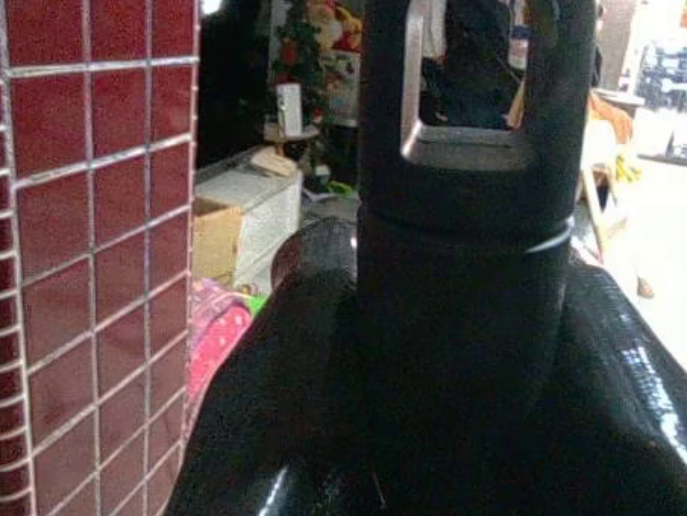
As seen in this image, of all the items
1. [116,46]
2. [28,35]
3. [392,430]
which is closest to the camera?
[392,430]

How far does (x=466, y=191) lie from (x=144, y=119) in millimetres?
339

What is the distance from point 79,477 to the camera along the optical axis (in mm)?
390

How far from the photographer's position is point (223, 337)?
75.5 centimetres

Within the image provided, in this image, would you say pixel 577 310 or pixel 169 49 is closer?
pixel 577 310

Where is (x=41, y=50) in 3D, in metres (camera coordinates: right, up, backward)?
(-0.136, 0.093, -0.277)

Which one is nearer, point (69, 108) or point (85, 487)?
point (69, 108)

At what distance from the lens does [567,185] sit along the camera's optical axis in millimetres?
59

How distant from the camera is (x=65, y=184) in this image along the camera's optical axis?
31.5cm

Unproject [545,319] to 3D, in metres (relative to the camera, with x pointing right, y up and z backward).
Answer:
(0.020, -0.006, -0.061)

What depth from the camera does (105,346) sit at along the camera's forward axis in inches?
15.02

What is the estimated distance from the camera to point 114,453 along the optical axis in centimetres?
42.3

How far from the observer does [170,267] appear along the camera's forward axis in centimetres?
43.1

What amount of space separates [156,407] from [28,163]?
23.1cm

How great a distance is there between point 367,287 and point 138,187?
0.337 metres

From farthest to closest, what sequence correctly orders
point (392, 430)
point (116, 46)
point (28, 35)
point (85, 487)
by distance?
point (85, 487)
point (116, 46)
point (28, 35)
point (392, 430)

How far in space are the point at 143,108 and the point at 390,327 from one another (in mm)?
331

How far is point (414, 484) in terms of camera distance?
2.64 inches

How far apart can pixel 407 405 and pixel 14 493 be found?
34.8 cm

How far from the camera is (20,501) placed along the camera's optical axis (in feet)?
1.134

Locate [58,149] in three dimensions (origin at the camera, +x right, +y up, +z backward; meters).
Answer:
(-0.138, 0.053, -0.302)

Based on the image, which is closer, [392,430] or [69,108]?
[392,430]
